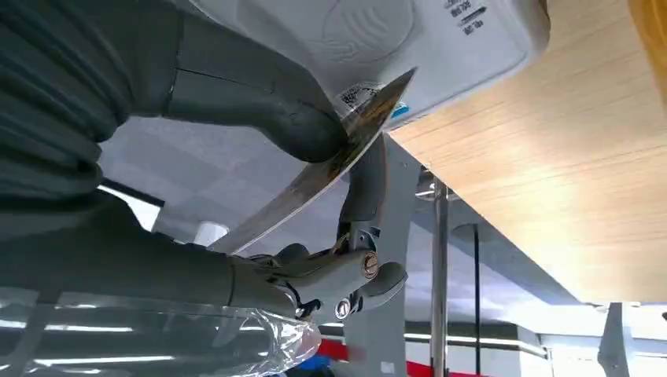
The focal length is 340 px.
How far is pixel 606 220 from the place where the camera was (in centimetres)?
25.7

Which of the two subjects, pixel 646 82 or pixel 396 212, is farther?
pixel 396 212

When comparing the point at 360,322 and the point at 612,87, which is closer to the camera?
the point at 612,87

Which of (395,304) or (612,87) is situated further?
(395,304)

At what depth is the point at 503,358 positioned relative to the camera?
4334 millimetres

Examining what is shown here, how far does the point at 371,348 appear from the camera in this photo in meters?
1.007

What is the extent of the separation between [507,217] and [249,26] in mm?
248

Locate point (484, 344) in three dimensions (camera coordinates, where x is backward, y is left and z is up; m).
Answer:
(-4.516, -2.013, -2.059)

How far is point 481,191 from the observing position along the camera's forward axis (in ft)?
0.815

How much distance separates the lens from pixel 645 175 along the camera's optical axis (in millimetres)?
205

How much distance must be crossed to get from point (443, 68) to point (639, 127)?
130 mm

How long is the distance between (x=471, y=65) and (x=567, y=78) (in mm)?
71

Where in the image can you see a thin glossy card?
(330, 161)

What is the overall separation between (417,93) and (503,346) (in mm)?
5190

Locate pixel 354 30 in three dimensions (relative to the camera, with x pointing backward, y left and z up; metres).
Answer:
(-0.111, -0.007, 0.052)

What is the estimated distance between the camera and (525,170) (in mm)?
219

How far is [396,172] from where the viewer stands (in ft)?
4.317

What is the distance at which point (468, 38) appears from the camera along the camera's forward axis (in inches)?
4.17
